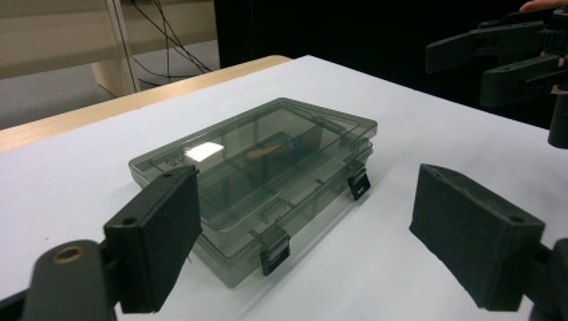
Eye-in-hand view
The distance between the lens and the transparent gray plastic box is 29.1 centimetres.
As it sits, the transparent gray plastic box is 6.2 centimetres tall.
